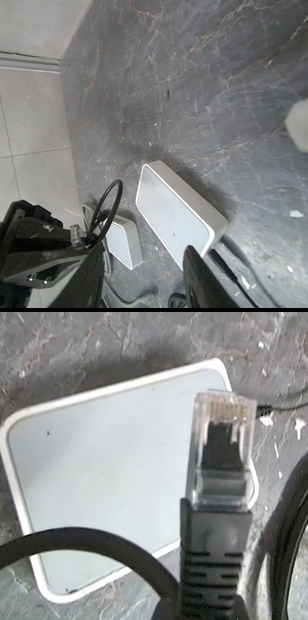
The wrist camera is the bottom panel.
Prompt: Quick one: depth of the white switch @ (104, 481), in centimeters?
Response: 16.2 centimetres

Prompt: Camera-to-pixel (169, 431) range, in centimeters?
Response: 17.3 centimetres

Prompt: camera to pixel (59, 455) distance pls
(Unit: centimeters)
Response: 15.6 centimetres

